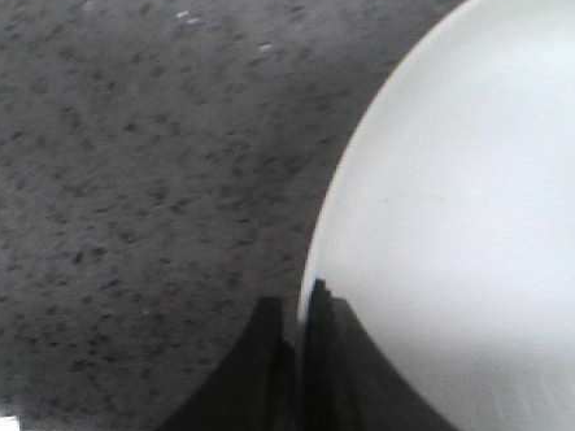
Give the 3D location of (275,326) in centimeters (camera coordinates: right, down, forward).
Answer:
(-0.2, 1.9, 11.1)

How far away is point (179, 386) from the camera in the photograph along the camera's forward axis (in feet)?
0.570

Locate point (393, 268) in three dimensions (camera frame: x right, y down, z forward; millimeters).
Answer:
(27, 13, 162)

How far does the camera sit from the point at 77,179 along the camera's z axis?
0.177m

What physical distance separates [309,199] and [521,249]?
0.060m

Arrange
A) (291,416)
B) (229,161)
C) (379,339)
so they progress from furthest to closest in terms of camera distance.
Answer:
(229,161), (379,339), (291,416)

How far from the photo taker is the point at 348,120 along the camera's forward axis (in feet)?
0.622

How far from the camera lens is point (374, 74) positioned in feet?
0.631

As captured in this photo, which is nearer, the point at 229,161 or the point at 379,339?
the point at 379,339

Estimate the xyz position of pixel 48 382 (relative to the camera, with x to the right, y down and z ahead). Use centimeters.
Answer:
(-6.2, 4.3, 17.0)

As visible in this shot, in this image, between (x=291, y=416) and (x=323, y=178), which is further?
(x=323, y=178)

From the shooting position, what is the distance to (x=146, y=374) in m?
0.173

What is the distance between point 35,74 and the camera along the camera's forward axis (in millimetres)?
179

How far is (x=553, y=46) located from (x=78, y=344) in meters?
0.150

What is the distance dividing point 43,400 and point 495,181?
0.132 metres

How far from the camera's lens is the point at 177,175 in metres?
0.181

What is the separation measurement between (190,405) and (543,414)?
4.88 inches

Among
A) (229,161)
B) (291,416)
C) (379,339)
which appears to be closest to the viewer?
(291,416)

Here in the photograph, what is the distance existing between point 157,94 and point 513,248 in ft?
0.354

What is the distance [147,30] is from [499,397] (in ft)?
0.463

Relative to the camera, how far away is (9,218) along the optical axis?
174mm

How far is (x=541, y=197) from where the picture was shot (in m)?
0.172
